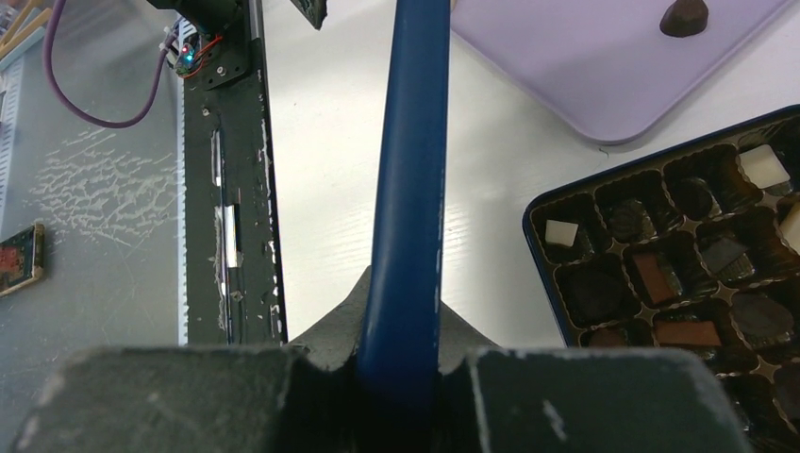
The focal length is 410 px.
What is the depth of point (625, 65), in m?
0.33
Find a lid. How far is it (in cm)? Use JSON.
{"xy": [411, 142], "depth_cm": 7.5}
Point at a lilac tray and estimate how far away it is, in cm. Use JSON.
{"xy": [566, 75], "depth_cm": 34.5}
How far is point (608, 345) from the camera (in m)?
0.26
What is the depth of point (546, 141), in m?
0.34
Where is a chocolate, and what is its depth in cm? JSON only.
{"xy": [660, 276], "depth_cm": 26.9}
